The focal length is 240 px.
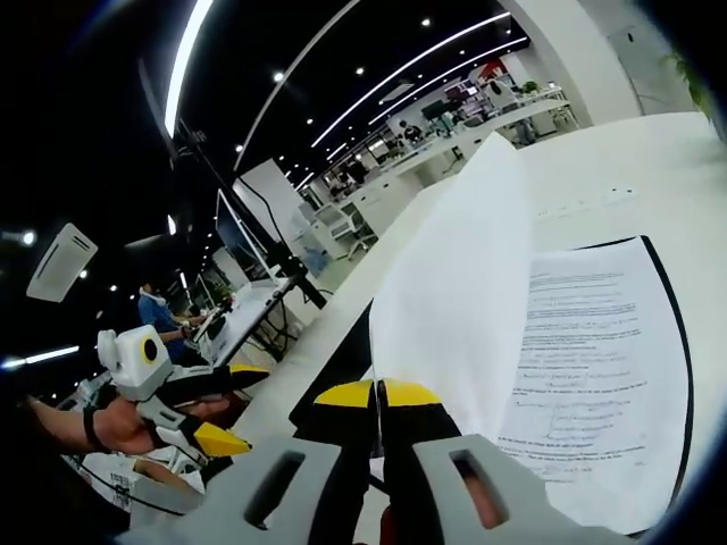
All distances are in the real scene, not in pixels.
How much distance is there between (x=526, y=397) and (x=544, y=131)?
4981 mm

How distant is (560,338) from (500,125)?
2283 millimetres

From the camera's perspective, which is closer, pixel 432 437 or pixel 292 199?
pixel 432 437

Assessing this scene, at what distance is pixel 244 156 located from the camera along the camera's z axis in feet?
12.634

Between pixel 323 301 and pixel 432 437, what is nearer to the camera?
pixel 432 437

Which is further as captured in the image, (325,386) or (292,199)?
(292,199)

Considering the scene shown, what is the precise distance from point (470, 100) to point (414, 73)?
1941 mm

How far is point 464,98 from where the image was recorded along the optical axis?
138.01 inches

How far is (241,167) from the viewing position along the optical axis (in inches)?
160.49

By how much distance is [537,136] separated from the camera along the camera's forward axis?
10.000ft

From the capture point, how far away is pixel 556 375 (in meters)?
0.143

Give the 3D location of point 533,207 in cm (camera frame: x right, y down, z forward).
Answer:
(30.7, -13.6, 37.0)

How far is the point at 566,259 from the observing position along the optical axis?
223 millimetres

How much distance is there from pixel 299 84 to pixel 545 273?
4.339m

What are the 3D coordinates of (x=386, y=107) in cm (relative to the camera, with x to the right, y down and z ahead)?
(36.3, -431.9, 494.5)

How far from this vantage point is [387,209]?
2684 mm

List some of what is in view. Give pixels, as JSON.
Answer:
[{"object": "printed sheet", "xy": [596, 363]}, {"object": "page", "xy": [454, 295]}]

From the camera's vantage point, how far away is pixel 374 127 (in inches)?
205.54
